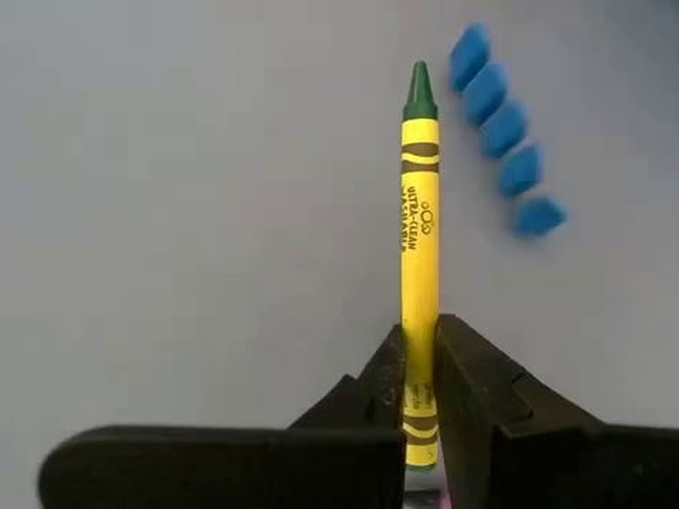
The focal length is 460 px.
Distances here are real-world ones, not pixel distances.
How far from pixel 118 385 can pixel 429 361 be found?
104mm

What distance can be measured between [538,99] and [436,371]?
10.6 cm

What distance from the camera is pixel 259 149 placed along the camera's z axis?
15.0cm

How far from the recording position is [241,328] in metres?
0.144

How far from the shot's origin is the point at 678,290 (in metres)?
0.138

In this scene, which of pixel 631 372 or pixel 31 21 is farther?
pixel 31 21

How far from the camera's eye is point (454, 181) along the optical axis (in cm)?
14.5

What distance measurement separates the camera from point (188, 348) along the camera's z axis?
0.144 m

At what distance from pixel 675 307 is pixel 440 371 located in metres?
0.103

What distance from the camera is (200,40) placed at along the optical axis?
0.510ft

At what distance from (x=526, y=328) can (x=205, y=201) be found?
10.9cm

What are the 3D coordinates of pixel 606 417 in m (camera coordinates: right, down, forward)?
(0.081, 0.050, 0.135)

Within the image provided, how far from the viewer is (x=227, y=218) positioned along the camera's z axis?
148 millimetres

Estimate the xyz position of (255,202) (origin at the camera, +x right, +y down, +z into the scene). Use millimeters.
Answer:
(-27, -16, 148)

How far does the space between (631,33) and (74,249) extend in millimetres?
196

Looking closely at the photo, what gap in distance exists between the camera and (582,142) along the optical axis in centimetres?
14.4

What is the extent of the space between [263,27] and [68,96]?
69mm

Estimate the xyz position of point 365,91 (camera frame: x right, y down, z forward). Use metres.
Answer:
(0.009, -0.053, 0.150)

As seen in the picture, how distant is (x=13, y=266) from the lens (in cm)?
15.1
